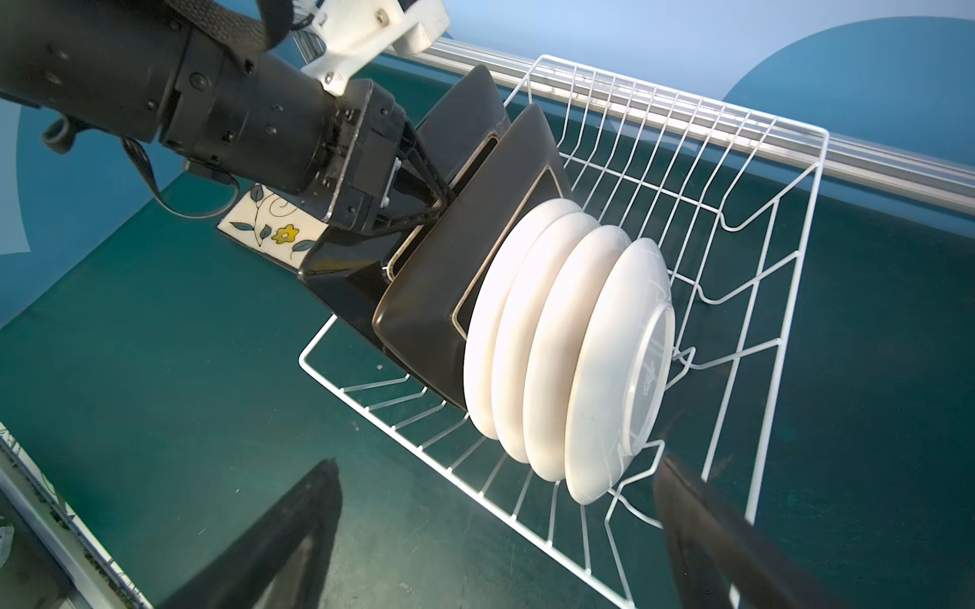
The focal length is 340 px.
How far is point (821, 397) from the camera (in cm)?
34.3
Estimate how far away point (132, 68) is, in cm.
11.8
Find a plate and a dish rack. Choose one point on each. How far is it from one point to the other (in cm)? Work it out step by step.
Plate: at (556, 242), depth ≈ 23.7 cm
Dish rack: at (706, 159), depth ≈ 46.7 cm
Offset in the image plane ≈ 28.0 cm
Depth offset = 46.7 - 23.7 = 23.0 cm
Straight-line distance = √(offset in the image plane² + depth offset²) = √(28.0² + 23.0²) = 36.2 cm
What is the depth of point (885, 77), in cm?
35.7
